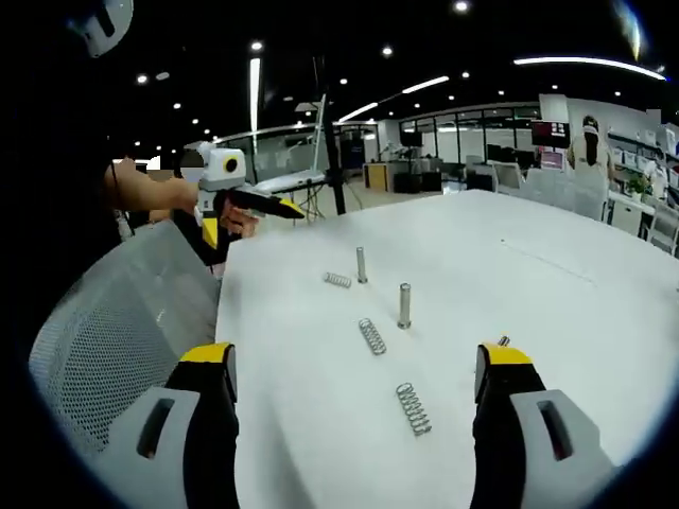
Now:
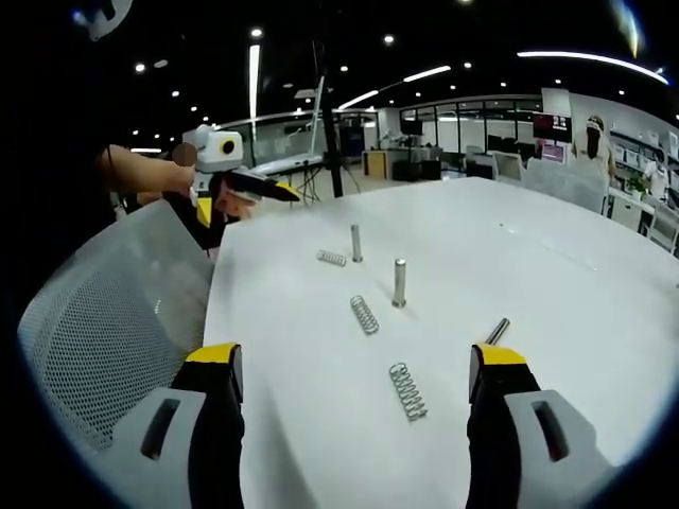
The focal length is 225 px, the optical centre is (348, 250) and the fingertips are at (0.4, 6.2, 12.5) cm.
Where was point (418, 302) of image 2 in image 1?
[422, 323]
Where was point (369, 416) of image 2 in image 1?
[378, 431]
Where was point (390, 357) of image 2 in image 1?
[397, 378]
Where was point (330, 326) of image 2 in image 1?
[339, 347]
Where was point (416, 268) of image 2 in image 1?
[418, 289]
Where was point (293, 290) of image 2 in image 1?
[301, 312]
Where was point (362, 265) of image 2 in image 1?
[367, 286]
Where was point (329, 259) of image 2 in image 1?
[334, 280]
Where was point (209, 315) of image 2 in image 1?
[218, 336]
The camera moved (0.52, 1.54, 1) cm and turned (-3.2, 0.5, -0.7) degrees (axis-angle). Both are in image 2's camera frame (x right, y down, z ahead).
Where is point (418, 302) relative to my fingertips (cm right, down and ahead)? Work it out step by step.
Same point in image 1: (422, 323)
Lens distortion: small
With the camera's turn undone = (422, 323) rotated by (3.2, -0.5, 0.7) degrees = (418, 310)
Parallax in y = 310 - 302 = 8 px, too small to triangulate
Depth by eye ≈ 25.5 cm
Right of the camera ≈ 8.4 cm
Down from the camera ≈ 6.2 cm
Offset = (right, down, depth) - fingertips = (8.4, 6.2, 25.5) - (0.4, 6.2, 12.5) = (8.0, 0.0, 13.0) cm
Between the fingers? no
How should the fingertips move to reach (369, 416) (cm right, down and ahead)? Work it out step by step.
Same point in image 1: (378, 431)
Lens distortion: too large to triangulate
Depth by eye ≈ 13.7 cm
Right of the camera ≈ 1.6 cm
Down from the camera ≈ 12.6 cm
Offset = (right, down, depth) - fingertips = (1.6, 12.6, 13.7) - (0.4, 6.2, 12.5) = (1.2, 6.4, 1.2) cm
Between the fingers? no
